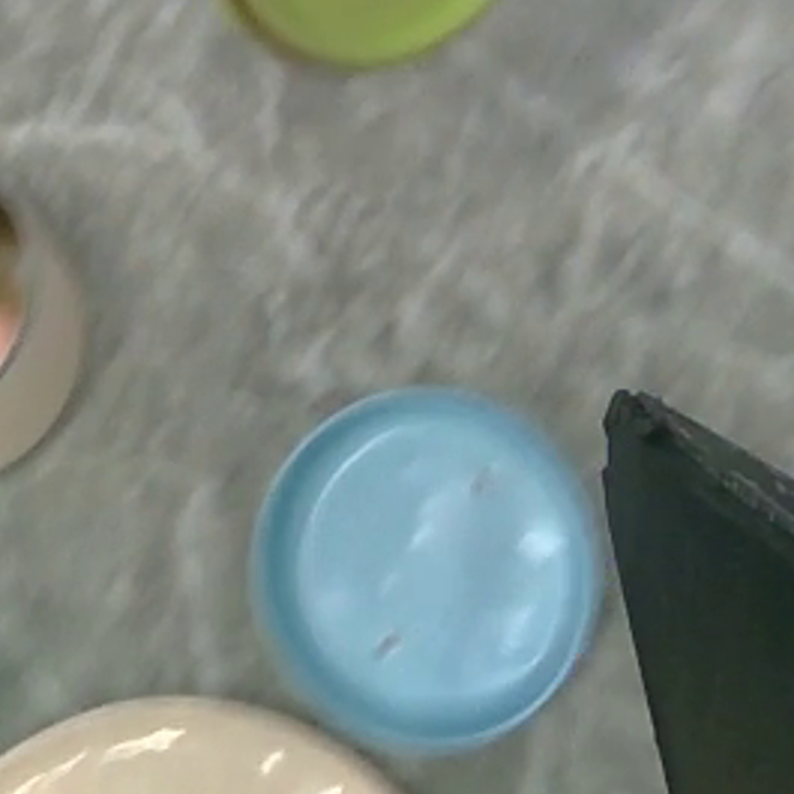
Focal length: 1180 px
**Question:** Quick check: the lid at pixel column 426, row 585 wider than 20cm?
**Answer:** No

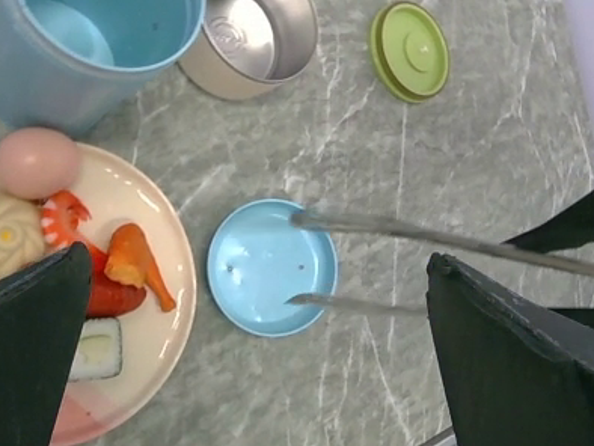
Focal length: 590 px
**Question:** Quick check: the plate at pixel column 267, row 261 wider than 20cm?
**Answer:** No

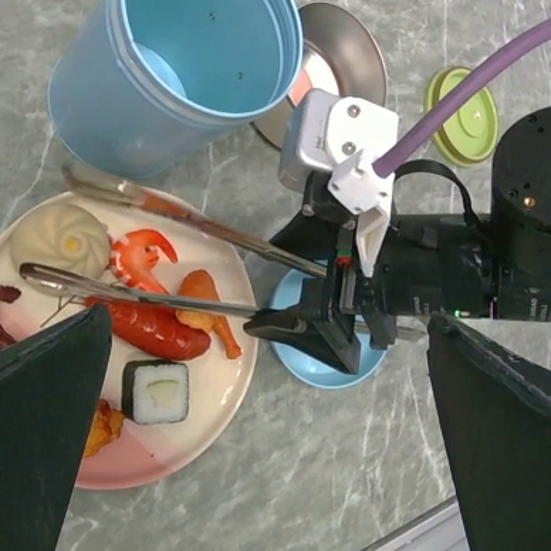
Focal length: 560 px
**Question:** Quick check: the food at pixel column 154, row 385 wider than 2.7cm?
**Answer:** Yes

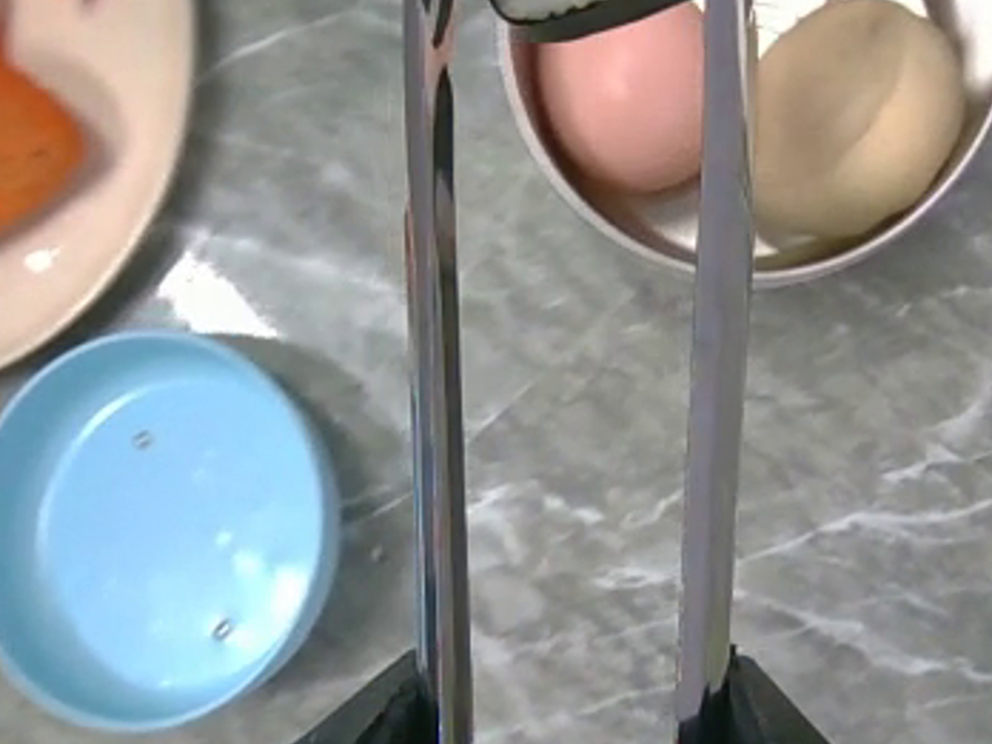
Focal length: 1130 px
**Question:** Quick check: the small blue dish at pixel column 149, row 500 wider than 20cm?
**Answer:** No

